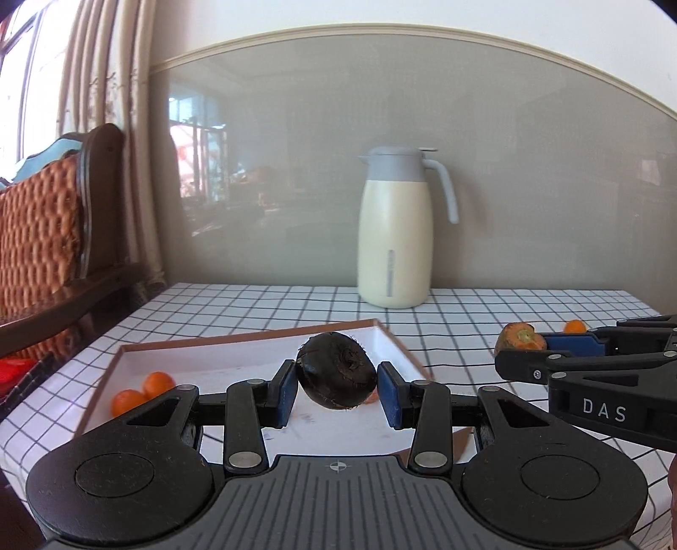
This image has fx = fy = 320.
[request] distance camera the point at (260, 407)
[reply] The camera is 9.8 centimetres from the point at (260, 407).
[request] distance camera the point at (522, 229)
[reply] The camera is 60.1 centimetres from the point at (522, 229).
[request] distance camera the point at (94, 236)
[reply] The camera is 52.0 centimetres from the point at (94, 236).
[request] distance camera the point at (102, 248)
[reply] The camera is 54.6 centimetres from the point at (102, 248).
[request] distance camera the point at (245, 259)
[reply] The camera is 69.0 centimetres from the point at (245, 259).
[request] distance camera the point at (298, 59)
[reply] The camera is 53.1 centimetres from the point at (298, 59).
